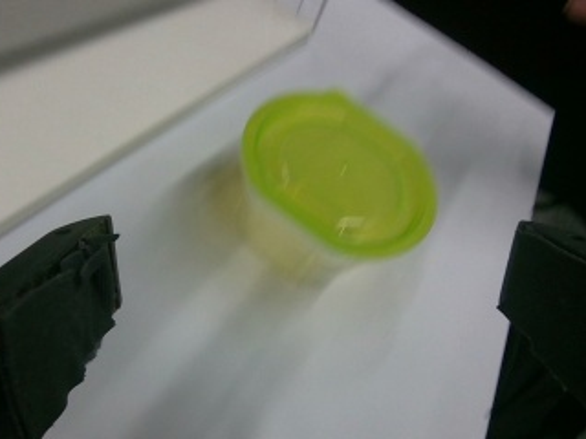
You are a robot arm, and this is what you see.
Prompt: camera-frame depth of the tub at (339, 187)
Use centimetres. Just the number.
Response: 19.6

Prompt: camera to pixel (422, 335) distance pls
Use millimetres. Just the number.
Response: 235

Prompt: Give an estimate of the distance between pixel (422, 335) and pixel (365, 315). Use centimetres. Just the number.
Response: 3.7

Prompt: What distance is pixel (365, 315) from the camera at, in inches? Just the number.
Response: 9.0

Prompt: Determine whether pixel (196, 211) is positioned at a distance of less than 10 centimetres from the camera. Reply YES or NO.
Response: NO.

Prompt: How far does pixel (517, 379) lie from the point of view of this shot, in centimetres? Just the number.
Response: 23.8

